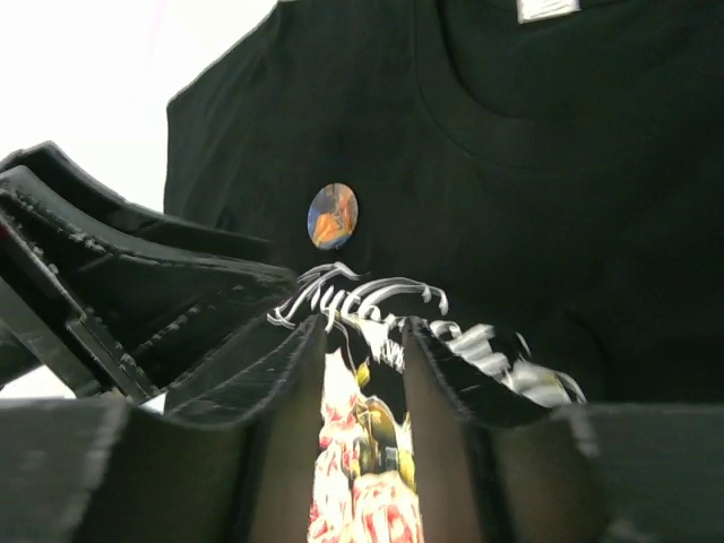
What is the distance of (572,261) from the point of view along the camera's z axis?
0.601 ft

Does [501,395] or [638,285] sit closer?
[501,395]

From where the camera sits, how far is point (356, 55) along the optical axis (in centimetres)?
29.7

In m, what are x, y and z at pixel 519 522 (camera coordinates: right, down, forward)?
(0.014, 0.023, 0.040)

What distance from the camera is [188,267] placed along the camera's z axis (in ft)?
0.600

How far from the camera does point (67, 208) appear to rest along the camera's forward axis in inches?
6.38

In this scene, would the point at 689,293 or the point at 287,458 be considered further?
the point at 689,293

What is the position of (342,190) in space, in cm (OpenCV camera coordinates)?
(-1.6, -5.4, 28.9)

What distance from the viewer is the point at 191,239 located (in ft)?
0.718

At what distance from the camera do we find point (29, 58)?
546 mm

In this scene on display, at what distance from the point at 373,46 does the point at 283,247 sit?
0.487ft

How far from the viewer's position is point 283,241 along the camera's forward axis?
325 millimetres

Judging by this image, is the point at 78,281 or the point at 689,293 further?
the point at 78,281

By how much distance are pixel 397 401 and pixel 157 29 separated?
0.629 m

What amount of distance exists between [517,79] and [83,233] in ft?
0.653

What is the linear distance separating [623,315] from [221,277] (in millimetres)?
156

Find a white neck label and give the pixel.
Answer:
[548,9]

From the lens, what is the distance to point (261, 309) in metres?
0.210
